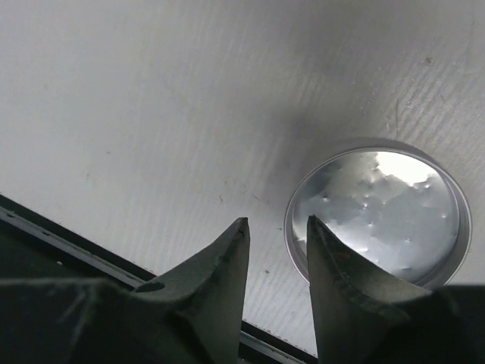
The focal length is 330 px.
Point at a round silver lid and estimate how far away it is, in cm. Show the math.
Location: (379, 193)
Endpoints: (287, 210), (469, 221)
Span in the image = sqrt((469 - 287)^2 + (221 - 210)^2) = 182 px
True span: about 8.8 cm
Depth = focal length * true span / span in the image = 330 * 8.8 / 182 = 16.0 cm
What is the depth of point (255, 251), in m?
0.185
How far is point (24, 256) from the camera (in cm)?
21.8
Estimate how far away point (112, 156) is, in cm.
18.3
